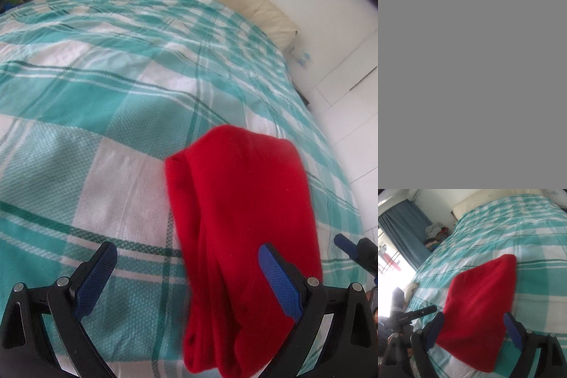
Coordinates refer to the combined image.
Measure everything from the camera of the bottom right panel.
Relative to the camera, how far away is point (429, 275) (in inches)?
23.46

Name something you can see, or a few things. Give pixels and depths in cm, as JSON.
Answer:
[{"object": "bed", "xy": [537, 250], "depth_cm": 19.1}, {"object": "patterned cushion", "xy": [410, 289], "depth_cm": 64.8}, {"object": "folded red garment", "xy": [479, 299], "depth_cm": 18.4}]

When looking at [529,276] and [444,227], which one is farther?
[444,227]

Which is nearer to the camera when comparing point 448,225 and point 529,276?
point 529,276

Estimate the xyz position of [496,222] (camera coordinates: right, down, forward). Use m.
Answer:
(0.193, -0.509, 0.602)

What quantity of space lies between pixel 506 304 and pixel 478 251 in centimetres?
27.1

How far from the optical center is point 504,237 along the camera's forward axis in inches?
12.74

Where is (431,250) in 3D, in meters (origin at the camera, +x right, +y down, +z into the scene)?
(-0.956, -0.777, 1.855)

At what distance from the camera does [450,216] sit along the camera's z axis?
1608 mm

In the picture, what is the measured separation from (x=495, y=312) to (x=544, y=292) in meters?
0.105

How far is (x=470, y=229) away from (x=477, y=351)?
99.9cm

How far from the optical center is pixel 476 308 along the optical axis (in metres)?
0.174

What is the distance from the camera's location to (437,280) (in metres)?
0.432

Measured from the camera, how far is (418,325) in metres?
0.304

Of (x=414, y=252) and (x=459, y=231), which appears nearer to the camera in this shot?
(x=459, y=231)

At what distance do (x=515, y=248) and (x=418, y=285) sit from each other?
29.36 inches

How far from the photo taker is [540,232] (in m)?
0.236

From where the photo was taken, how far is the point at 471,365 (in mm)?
109
